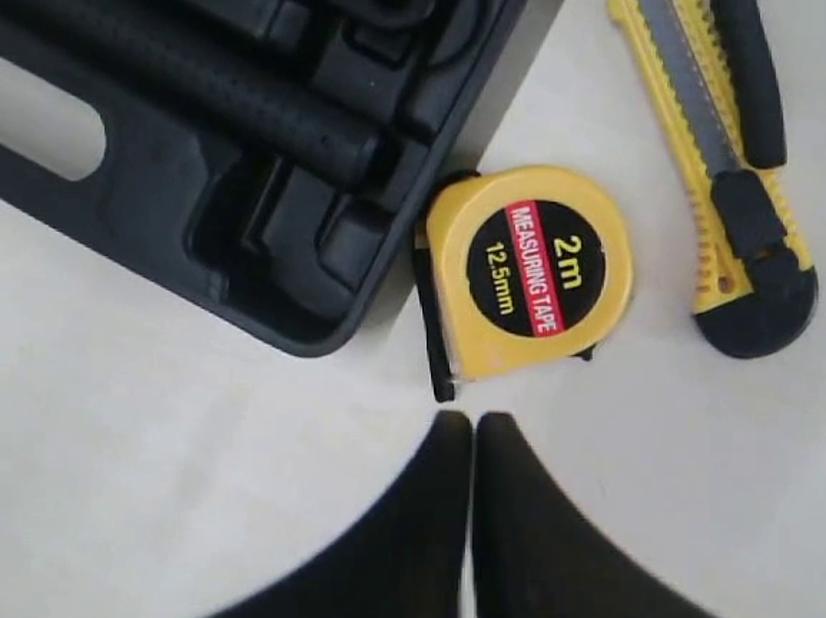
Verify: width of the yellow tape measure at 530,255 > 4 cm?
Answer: yes
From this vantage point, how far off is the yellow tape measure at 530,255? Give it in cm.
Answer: 20.8
